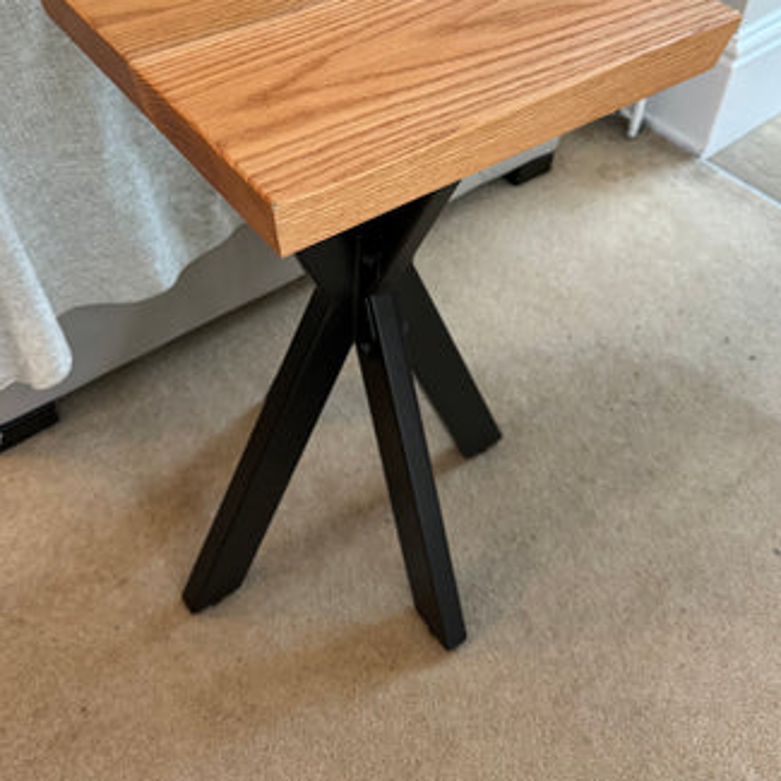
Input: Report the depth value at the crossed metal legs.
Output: 1099 millimetres
